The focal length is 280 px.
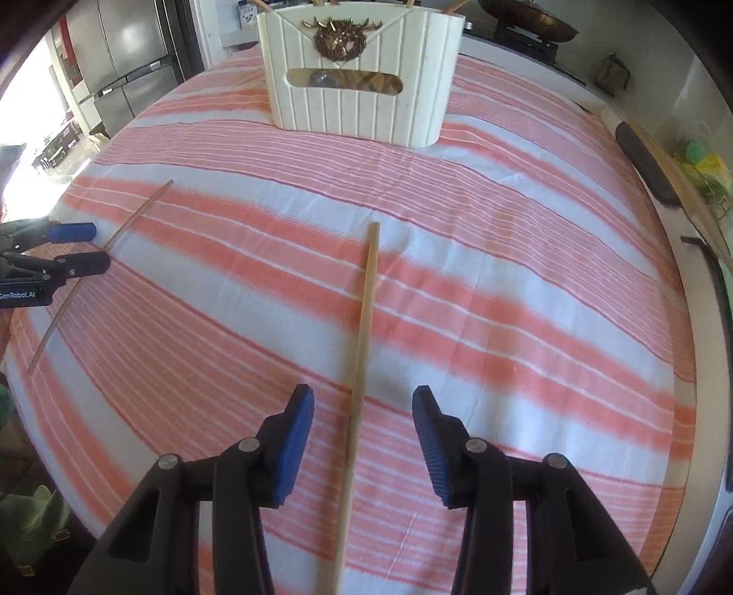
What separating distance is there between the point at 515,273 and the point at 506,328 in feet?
0.133

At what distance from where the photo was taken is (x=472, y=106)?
0.810 ft

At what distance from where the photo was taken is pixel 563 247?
0.553 ft

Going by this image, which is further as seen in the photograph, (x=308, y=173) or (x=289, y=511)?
(x=308, y=173)

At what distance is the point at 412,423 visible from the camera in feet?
0.409

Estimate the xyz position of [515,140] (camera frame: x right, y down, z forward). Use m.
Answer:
(0.163, -0.187, 0.222)

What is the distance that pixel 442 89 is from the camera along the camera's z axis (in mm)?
154

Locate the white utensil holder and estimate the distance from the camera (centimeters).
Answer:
(362,92), 16.5 centimeters

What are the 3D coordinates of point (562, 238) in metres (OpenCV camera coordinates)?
(0.157, -0.061, 0.172)

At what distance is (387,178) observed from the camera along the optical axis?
18.7cm

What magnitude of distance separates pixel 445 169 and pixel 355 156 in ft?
0.234

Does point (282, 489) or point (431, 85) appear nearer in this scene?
point (282, 489)

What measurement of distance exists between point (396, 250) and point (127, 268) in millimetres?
197

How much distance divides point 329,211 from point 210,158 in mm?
145

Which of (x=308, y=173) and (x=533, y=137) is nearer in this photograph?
(x=308, y=173)

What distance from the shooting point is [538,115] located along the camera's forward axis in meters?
0.265

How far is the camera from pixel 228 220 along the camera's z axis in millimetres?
170

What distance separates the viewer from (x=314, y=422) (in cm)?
12.3
